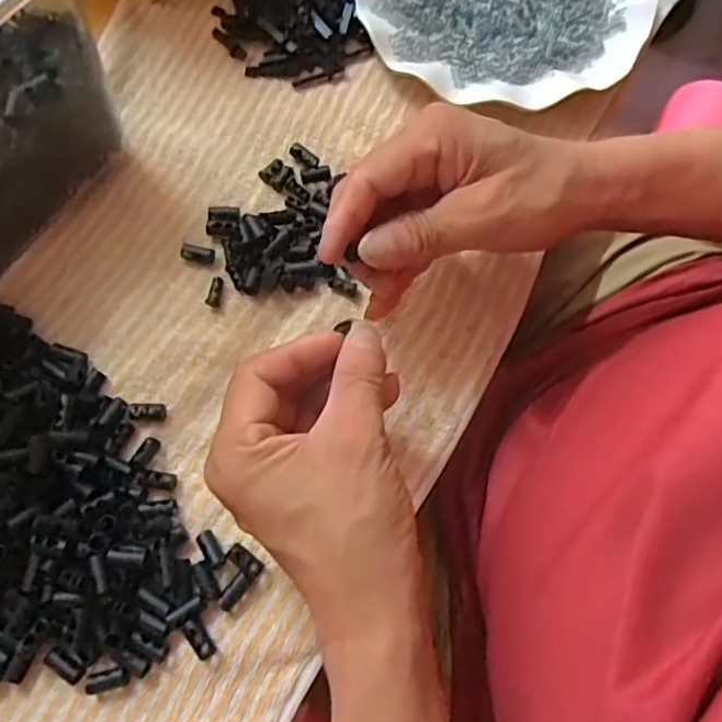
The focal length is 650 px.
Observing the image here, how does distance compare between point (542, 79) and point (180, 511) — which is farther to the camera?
point (542, 79)

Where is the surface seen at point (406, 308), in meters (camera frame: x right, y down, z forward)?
(0.026, -0.029, 0.366)

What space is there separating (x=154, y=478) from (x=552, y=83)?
32.5 centimetres

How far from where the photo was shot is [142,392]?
0.353m

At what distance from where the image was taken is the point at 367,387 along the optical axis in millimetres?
271

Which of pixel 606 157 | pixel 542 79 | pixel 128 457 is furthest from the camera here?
pixel 542 79

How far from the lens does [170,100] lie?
419mm

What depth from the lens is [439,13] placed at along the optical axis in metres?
0.413

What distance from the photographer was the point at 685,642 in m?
0.209

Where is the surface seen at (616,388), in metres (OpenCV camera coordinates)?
(0.110, 0.012, 0.282)

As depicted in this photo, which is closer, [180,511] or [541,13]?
[180,511]

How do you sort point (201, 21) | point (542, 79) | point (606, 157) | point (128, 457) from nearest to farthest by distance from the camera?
point (606, 157) → point (128, 457) → point (542, 79) → point (201, 21)

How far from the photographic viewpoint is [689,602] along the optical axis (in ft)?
0.700

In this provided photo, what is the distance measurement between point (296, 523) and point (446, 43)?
0.314m

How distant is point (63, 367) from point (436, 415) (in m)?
0.203

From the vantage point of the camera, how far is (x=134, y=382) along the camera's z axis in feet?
1.165

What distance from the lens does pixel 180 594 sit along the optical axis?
31.4 centimetres

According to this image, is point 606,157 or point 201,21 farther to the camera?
point 201,21

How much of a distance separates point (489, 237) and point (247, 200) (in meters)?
0.164

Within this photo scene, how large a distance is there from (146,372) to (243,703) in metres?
0.174

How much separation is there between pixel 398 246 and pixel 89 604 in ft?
0.728

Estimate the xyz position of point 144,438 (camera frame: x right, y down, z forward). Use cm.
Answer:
(-11.4, 4.1, 34.2)

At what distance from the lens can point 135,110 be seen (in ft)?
1.368
